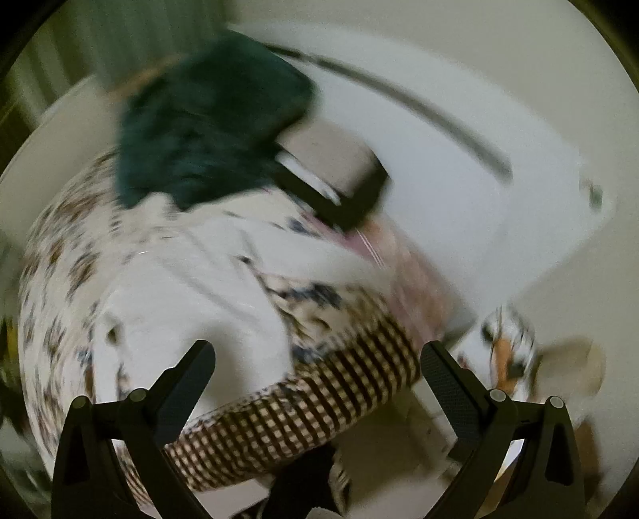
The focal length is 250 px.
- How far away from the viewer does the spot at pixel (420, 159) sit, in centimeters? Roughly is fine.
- 56 cm
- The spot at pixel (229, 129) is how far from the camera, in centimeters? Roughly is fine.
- 72 cm
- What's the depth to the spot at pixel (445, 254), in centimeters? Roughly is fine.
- 63 cm
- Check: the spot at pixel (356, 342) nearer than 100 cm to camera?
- yes
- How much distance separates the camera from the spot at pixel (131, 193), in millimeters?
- 750 mm
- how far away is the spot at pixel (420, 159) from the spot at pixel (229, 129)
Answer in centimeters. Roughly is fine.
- 63 cm
